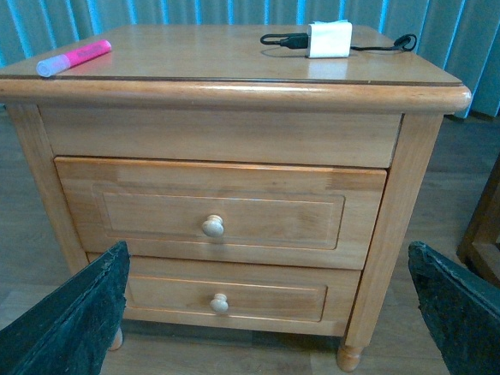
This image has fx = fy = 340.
The move that takes the tool tip to the white charger seen at (x=330, y=38), in its own frame, is 9.7 centimetres right, 1.1 centimetres up and 32.5 centimetres forward.
